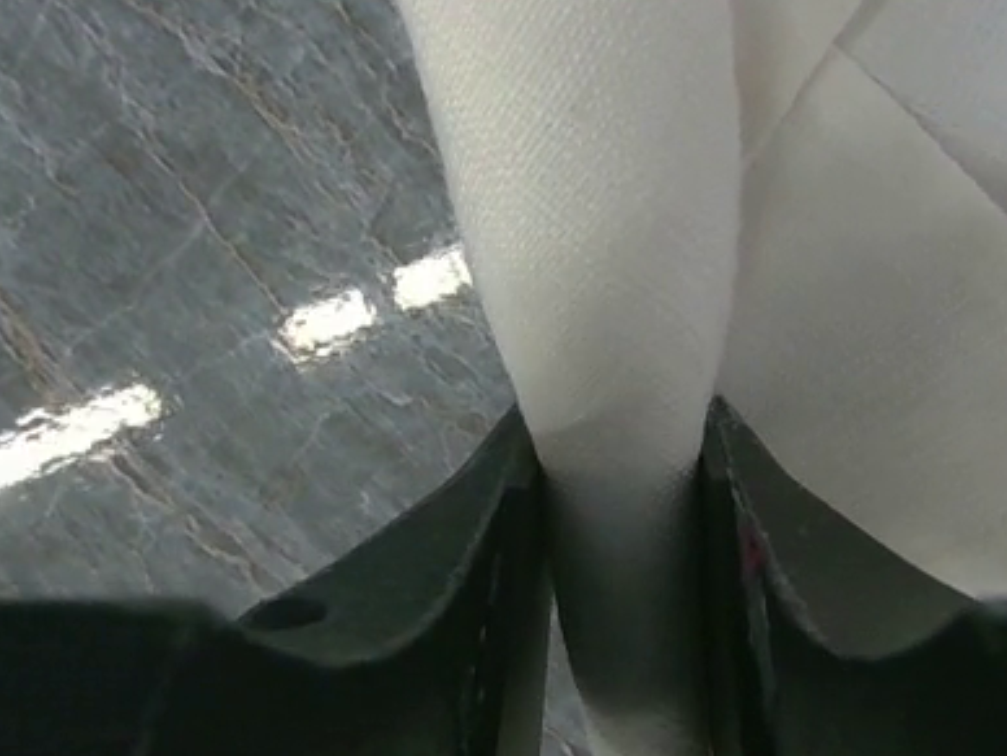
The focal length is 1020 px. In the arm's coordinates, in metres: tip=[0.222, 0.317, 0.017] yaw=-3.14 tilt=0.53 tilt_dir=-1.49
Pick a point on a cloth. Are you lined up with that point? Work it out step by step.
Cloth: at (971, 123)
Going straight down, the gripper lands at: (623, 417)
Error right in the image ≈ 0.046 m
Error up in the image ≈ 0.044 m
Image right, in the arm's axes = (cos(yaw), sin(yaw)) = (cos(-3.14), sin(-3.14)) = (-1.000, -0.002)
Image up, in the arm's axes = (-sin(yaw), cos(yaw)) = (0.002, -1.000)
Move = error right × image right + error up × image up = 0.046 × (-1.000, -0.002) + 0.044 × (0.002, -1.000) = (-0.046, -0.044) m
Target = tip + move = (0.222, 0.317) + (-0.046, -0.044) = (0.176, 0.273) m
Distance to move = √((-0.046)² + (-0.044)²) = 0.064 m
Lined up (within 0.02 m)? 0.064 ≥ 0.02, so no
